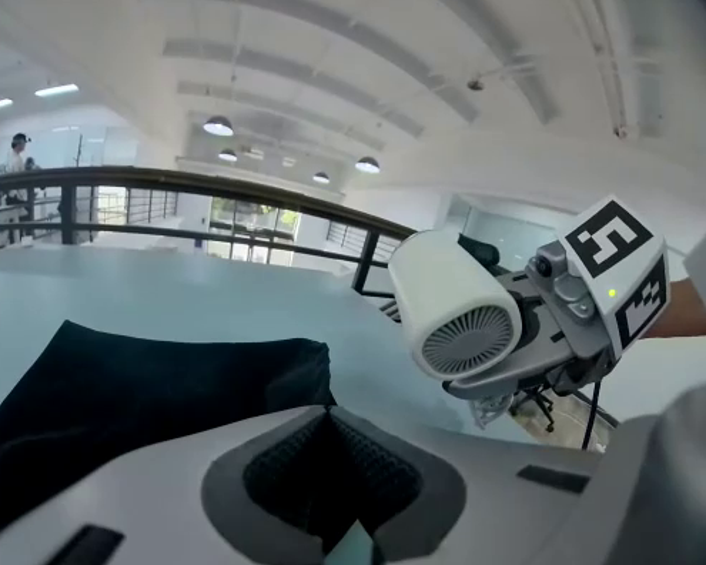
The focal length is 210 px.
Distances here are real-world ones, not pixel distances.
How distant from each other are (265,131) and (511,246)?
7290mm

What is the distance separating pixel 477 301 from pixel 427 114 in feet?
18.500

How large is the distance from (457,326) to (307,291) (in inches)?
19.41

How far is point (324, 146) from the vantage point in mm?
6196

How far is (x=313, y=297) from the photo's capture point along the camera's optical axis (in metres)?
0.547

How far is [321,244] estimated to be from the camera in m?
7.412

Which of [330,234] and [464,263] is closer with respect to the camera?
[464,263]

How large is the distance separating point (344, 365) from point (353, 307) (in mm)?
257

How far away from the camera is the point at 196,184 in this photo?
649 mm

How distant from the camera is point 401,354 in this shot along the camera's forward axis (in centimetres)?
38.9

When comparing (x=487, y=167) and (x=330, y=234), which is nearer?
(x=487, y=167)

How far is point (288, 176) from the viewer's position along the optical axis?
6.641 metres

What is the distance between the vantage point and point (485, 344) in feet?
0.405

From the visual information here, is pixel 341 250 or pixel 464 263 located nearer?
pixel 464 263

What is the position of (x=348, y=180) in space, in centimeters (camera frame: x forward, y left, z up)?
(721.2, 9.4, 355.5)

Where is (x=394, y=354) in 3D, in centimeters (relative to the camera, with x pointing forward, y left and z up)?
(38.4, -7.8, -13.2)

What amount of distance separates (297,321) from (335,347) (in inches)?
3.85

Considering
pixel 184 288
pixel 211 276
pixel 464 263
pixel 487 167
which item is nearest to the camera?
pixel 464 263

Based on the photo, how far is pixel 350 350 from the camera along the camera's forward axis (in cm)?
35.6

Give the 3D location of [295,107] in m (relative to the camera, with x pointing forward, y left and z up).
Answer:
(4.547, 1.297, 4.451)

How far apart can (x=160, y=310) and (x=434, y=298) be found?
1.316ft

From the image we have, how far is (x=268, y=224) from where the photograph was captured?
7.136 m

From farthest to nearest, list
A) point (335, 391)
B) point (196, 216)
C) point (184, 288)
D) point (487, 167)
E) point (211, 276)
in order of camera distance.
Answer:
point (196, 216) > point (487, 167) > point (211, 276) > point (184, 288) > point (335, 391)
